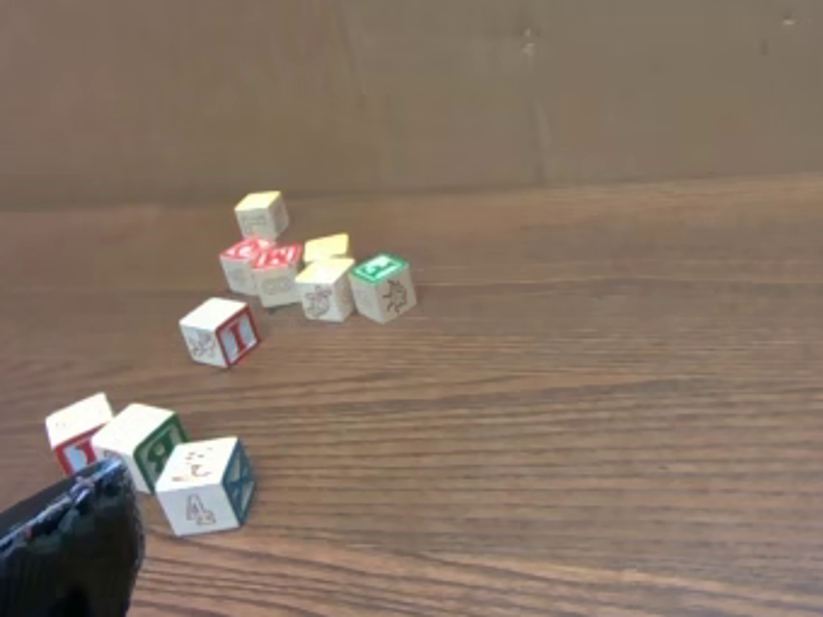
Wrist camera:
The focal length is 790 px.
Q: In the direction the gripper is pointing, how far off is the block @ [206, 487], in centimetres? Roughly is fine. Digits only.
A: 19
Q: Figure out whether the block @ [206, 487] lies left or right of the hand.
A: left
Q: Is the cube @ [221, 337] less than 30 cm from the gripper's fingertips?
A: No.
